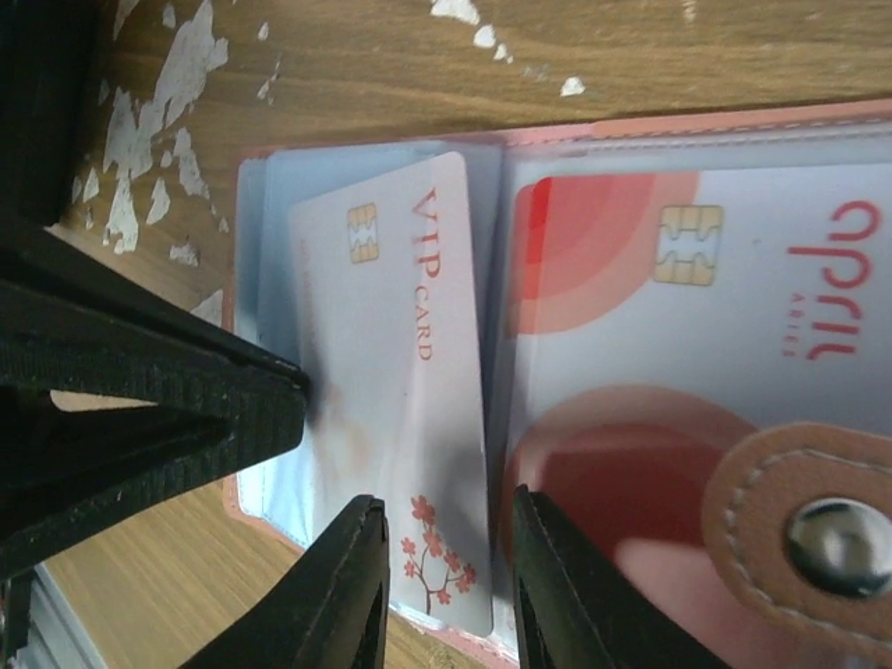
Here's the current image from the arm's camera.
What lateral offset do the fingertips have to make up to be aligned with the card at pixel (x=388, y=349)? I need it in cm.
1.2 left
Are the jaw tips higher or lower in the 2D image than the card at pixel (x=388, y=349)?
lower
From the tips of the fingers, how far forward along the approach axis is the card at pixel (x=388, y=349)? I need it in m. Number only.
0.023
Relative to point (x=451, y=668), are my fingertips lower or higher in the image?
higher
